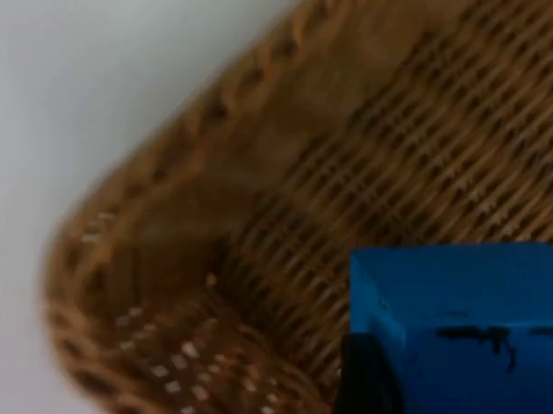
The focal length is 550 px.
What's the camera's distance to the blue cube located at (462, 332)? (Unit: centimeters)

9.0

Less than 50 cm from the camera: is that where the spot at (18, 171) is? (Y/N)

Y

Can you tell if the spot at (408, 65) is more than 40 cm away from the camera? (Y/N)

N

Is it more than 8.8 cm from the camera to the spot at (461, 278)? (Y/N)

Y

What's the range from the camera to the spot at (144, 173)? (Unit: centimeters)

14.3

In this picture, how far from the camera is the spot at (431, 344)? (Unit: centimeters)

9.1

